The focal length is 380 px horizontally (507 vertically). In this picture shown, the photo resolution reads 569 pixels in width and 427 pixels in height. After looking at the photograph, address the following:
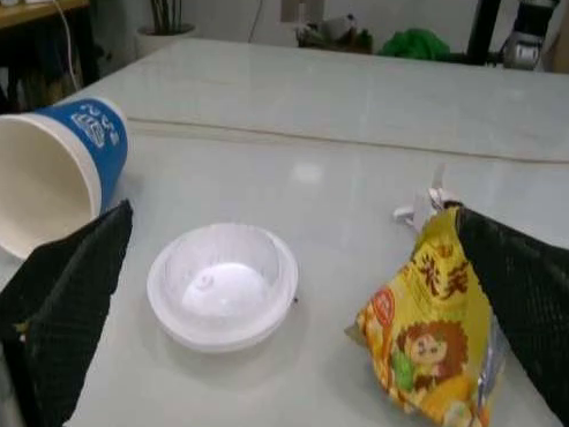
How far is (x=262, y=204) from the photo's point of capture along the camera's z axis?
33.4 centimetres

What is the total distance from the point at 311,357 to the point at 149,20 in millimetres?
2801

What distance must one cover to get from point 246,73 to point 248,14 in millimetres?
1919

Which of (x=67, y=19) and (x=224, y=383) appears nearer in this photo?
(x=224, y=383)

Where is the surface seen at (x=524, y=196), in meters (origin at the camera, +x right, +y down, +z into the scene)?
(0.218, -0.012, 0.360)

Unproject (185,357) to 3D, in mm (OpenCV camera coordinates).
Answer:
(-58, 63, 214)

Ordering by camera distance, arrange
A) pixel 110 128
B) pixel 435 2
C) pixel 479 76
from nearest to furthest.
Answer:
pixel 110 128 < pixel 479 76 < pixel 435 2

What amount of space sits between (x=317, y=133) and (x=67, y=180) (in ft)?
0.898

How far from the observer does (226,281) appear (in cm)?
26.0

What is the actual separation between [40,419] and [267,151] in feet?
1.160

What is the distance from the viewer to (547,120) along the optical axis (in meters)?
0.502

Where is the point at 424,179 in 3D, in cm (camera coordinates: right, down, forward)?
(13.5, -2.5, 37.8)

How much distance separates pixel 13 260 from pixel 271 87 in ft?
1.302

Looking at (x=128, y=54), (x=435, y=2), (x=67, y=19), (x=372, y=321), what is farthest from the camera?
(x=128, y=54)

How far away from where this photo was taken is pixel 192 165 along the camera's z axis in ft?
1.248

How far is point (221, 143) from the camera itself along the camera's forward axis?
42.3 centimetres

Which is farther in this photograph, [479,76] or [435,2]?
[435,2]

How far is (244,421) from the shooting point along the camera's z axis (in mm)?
189

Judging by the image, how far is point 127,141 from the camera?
1.106 ft

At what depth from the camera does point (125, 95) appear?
0.533 m

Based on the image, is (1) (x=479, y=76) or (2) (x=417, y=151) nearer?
(2) (x=417, y=151)

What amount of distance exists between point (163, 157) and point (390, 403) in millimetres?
292

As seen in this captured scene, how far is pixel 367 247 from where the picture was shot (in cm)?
29.6
